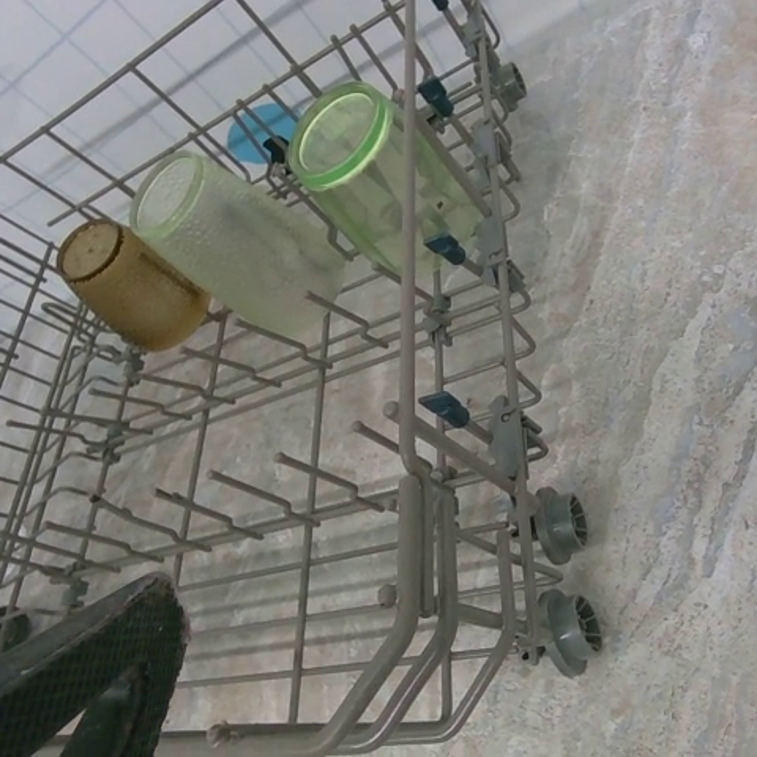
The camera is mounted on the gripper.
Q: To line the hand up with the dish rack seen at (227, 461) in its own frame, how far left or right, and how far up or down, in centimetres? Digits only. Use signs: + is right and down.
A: (-18.5, 18.4)
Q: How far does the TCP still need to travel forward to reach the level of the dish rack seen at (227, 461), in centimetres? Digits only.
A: 31.5
